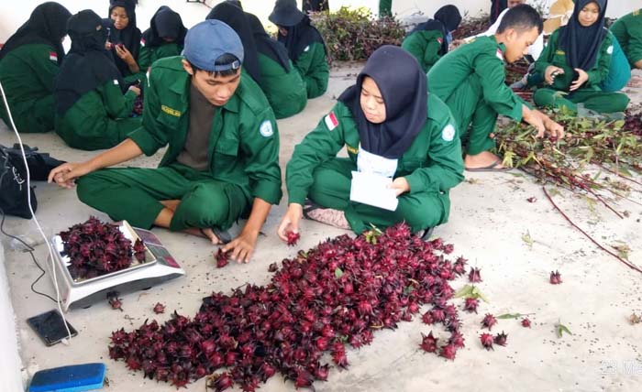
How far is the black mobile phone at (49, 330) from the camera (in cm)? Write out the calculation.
Edges: (26, 320), (78, 333)
Real span parallel to the image plane ≈ 21.2 cm
Span in the image = sqrt((78 - 26)^2 + (333 - 320)^2) = 54 px
Focal length ≈ 560 px
Distance from the camera = focal length * real span / span in the image = 560 * 21.2 / 54 = 219.9 cm
